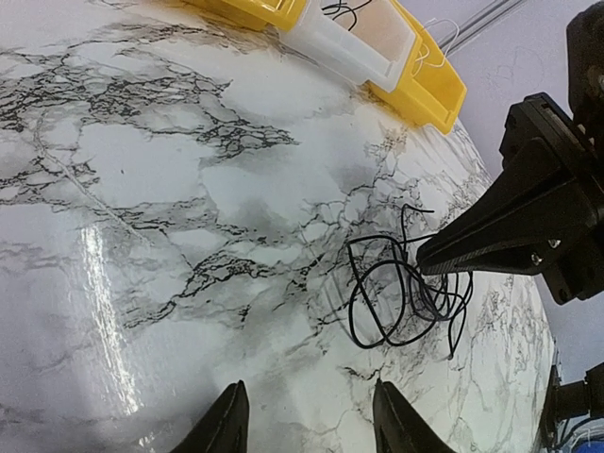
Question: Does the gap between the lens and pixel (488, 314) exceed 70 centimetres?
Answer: nope

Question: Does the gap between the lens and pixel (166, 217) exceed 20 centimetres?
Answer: nope

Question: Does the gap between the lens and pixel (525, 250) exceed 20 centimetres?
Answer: nope

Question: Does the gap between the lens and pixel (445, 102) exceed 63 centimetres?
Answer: nope

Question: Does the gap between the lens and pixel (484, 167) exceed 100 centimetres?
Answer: nope

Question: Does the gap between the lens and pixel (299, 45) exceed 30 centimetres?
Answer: nope

